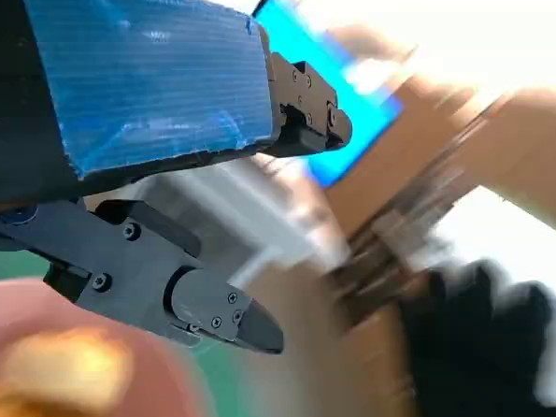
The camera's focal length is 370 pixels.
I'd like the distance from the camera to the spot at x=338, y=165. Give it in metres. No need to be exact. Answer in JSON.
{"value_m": 1.3}
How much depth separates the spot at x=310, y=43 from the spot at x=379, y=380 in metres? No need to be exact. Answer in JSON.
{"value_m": 1.1}
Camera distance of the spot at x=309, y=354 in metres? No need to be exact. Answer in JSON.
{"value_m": 2.1}
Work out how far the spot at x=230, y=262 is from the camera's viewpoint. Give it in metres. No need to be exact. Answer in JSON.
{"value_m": 1.3}
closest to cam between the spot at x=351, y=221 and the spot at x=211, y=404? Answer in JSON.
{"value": "spot at x=211, y=404"}
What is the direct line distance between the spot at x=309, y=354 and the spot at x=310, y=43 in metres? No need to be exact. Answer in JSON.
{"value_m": 1.7}
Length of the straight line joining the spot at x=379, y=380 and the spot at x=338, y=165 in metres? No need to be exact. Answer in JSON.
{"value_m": 1.6}
